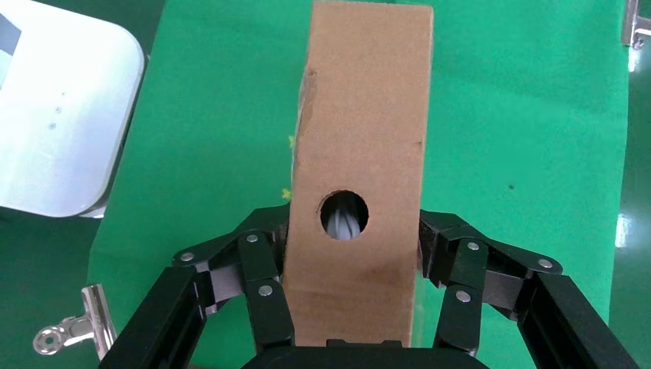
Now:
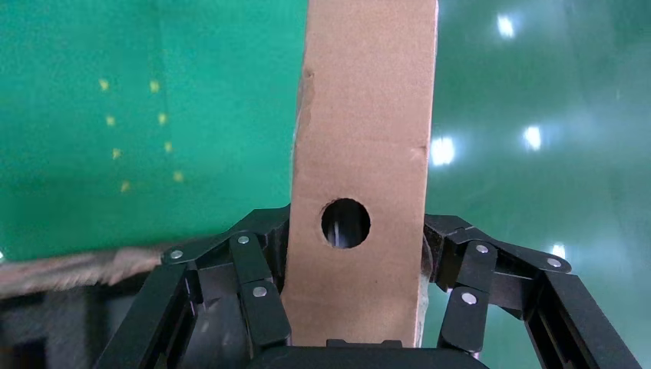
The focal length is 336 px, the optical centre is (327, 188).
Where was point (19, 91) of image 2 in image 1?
[193, 139]
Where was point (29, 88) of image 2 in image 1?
[204, 136]
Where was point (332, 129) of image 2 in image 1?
moved
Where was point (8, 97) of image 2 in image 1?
[180, 145]
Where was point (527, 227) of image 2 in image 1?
out of view
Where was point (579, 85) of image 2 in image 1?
out of view
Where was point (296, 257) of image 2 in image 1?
moved
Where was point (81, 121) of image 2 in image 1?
[248, 190]
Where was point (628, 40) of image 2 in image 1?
out of view
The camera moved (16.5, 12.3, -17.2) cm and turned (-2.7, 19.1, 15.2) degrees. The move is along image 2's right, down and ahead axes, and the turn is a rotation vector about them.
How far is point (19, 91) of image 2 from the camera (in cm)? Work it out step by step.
Same point in image 1: (193, 139)
Lens distortion: small
With the camera's turn undone = (193, 139) rotated by (2.7, -19.1, -15.2) degrees = (23, 173)
Disparity in y = 173 - 91 = 82 px
Pixels from centre = 173 - 188 = -15 px
Depth = (focal length * move down - pixels from centre * move ahead) / disparity = (336 * 12.3 - (-15) * (-17.2)) / 82 = (4132.8 - 258) / 82 = 3874.8 / 82 = 47.3 cm
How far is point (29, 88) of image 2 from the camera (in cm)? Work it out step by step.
Same point in image 1: (204, 136)
Lens distortion: small
With the camera's turn undone = (204, 136) rotated by (2.7, -19.1, -15.2) degrees = (38, 166)
Disparity in y = 166 - 88 = 78 px
Pixels from centre = 166 - 188 = -22 px
Depth = (focal length * move down - pixels from centre * move ahead) / disparity = (336 * 12.3 - (-22) * (-17.2)) / 78 = (4132.8 - 378.4) / 78 = 3754.4 / 78 = 48.1 cm
